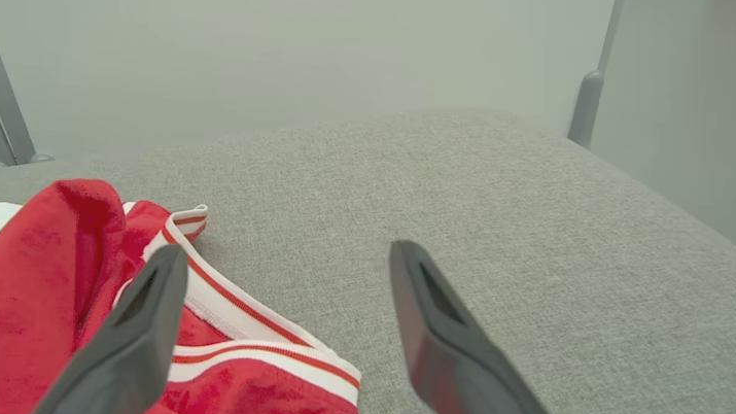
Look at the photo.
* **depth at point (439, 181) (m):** 0.38
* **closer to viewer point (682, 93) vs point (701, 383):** point (701, 383)
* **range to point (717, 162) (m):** 1.71
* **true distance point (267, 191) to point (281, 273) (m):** 0.09
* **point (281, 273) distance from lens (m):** 0.28
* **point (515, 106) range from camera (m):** 0.95
